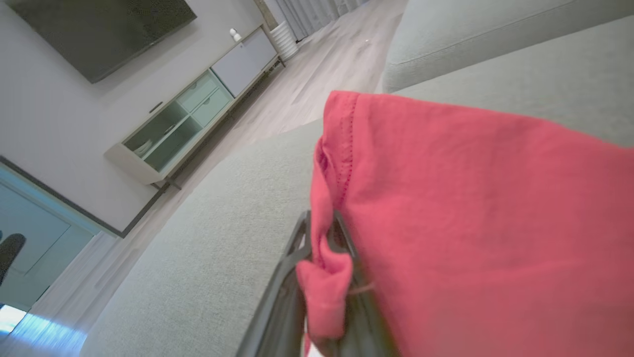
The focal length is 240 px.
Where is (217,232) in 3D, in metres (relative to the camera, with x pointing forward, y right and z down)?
(0.304, -0.125, 0.043)

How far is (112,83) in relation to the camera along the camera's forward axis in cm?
184.4

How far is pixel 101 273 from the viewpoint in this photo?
5.458ft

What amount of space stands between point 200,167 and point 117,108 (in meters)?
0.78

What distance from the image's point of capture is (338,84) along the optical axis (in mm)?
1551

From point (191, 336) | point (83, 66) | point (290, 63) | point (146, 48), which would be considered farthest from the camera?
point (290, 63)

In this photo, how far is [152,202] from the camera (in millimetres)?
2055

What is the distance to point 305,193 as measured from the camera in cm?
24.7

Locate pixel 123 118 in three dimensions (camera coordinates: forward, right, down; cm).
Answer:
(189.9, -154.6, -63.7)

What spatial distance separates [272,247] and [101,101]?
7.790 feet

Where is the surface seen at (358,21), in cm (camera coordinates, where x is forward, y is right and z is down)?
(247.9, 42.8, -182.6)

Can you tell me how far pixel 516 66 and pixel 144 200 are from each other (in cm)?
242.1

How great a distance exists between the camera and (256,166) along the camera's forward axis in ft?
1.25

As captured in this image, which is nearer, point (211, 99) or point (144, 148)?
point (144, 148)

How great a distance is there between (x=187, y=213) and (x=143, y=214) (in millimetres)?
2003

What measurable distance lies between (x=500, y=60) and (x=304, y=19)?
401.5 cm

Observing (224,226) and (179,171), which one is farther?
(179,171)

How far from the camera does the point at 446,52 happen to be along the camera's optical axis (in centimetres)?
41.1

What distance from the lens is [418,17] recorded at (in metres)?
0.50

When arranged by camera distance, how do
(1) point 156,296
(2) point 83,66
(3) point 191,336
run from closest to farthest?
(3) point 191,336
(1) point 156,296
(2) point 83,66

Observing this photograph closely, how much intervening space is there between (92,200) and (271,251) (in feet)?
7.35

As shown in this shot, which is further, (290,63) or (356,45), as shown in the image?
(290,63)

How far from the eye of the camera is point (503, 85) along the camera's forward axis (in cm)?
20.2
